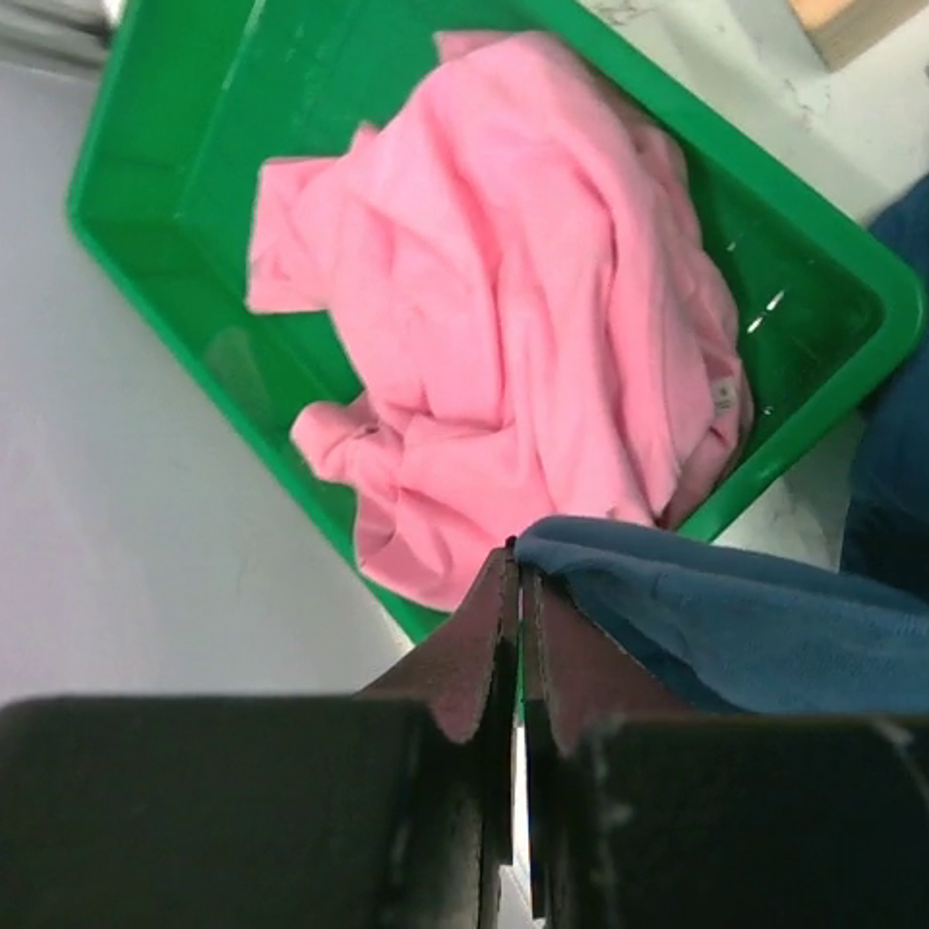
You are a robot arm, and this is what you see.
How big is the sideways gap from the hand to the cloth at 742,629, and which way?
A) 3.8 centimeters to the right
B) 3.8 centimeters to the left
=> A)
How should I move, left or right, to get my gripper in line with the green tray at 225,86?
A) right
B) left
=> B)
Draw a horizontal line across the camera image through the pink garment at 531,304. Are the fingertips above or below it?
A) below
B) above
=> A)
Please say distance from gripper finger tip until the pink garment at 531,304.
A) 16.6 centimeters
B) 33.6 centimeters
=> A)
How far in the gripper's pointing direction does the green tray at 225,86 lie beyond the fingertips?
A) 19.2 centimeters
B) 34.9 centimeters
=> B)
